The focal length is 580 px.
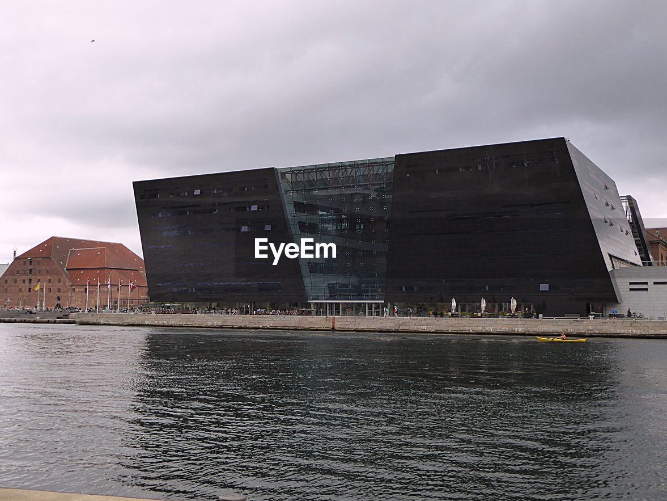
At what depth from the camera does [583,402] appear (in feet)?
83.3

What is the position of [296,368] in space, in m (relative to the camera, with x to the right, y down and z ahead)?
(-2.37, 7.63, 37.80)

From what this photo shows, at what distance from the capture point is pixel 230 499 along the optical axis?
807 centimetres

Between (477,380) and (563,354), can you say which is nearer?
(477,380)

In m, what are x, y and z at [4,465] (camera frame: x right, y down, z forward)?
(-8.78, 5.75, 15.79)

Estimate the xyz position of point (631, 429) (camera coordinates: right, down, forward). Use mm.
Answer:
(10383, 6257, 20214)

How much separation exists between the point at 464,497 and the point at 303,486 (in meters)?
3.79

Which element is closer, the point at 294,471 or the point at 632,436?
the point at 294,471

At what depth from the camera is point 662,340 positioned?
220 feet

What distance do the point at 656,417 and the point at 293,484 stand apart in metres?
15.6

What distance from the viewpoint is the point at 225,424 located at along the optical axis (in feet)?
68.0

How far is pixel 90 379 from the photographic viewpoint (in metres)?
32.5

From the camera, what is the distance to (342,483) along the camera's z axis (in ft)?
46.9

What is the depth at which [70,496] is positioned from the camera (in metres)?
9.97

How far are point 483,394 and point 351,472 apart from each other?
1392 cm

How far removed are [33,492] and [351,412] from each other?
14413mm

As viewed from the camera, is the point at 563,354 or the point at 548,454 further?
the point at 563,354

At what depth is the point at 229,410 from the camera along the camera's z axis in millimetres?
23260

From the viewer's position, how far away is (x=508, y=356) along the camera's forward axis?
46412 millimetres

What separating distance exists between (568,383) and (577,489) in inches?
719

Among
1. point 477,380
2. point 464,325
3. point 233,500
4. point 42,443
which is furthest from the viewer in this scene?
point 464,325

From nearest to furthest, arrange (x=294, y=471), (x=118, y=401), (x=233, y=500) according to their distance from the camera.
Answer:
1. (x=233, y=500)
2. (x=294, y=471)
3. (x=118, y=401)

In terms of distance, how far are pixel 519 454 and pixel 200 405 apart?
42.9 feet
